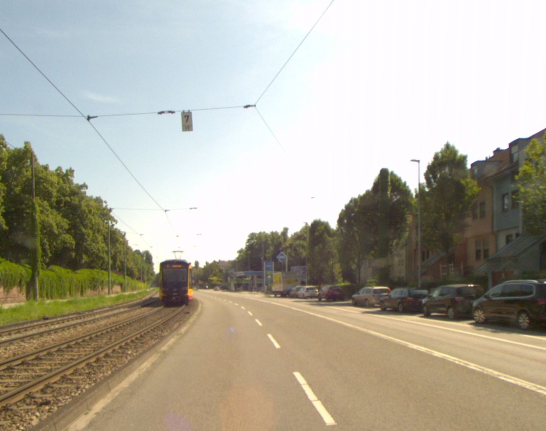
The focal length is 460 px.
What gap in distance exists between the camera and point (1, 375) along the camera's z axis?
8257 mm

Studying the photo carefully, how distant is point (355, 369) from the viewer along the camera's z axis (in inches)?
336

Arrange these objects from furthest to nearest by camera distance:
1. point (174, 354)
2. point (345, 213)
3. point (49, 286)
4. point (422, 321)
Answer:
1. point (345, 213)
2. point (49, 286)
3. point (422, 321)
4. point (174, 354)

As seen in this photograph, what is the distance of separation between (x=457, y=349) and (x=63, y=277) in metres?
41.1

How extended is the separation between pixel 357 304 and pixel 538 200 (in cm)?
1617

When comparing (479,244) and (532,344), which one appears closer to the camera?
(532,344)

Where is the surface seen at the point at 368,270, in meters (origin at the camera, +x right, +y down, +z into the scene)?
(12.04, 7.20, 59.08)

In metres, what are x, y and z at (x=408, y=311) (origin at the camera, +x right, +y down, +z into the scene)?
(7.79, 5.59, 26.42)

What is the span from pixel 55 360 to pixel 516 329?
15.7 m

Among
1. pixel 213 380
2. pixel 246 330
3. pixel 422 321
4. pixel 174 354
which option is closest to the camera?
pixel 213 380

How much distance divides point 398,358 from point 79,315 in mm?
19657

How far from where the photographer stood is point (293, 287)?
61746 millimetres

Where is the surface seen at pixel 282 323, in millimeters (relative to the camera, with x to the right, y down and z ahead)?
(381, 4343, 18040)

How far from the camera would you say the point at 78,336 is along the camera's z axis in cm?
1456

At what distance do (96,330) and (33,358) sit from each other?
21.9 ft

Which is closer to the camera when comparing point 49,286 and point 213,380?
point 213,380

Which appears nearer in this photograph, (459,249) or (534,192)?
(534,192)

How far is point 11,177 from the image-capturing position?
45.2 m

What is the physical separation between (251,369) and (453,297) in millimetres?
14882

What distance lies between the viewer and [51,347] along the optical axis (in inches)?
479

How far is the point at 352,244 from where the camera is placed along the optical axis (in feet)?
162

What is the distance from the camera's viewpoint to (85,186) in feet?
195

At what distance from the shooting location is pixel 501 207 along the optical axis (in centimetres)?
3204
